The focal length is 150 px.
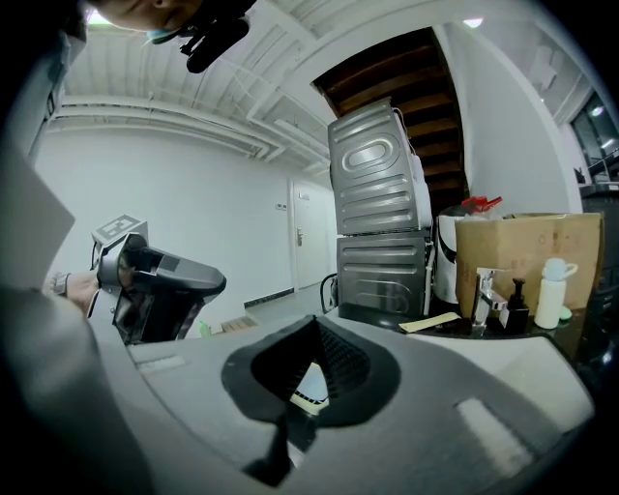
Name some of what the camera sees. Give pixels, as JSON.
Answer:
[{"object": "dark bottle", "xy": [518, 307]}]

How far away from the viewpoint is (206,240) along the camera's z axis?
163.6cm

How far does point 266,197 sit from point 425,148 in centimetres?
241.1

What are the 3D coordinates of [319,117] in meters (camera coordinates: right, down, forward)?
(0.096, -1.655, 1.569)

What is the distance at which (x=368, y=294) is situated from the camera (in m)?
0.833

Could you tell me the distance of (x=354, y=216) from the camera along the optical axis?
2.892ft

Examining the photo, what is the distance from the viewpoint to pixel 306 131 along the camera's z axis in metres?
1.845

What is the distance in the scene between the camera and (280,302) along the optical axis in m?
2.230

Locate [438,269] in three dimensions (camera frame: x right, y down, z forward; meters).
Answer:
(1.239, 0.252, 1.165)

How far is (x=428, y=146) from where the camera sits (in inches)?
51.96

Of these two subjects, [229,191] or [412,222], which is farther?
[229,191]

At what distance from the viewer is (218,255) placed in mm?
1742

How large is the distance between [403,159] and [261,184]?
215.9 cm

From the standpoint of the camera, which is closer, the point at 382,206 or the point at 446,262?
the point at 382,206

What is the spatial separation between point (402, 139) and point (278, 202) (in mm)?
2186

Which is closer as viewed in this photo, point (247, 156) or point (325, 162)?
point (247, 156)

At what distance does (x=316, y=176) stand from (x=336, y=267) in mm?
2331

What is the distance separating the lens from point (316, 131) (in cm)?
206.6
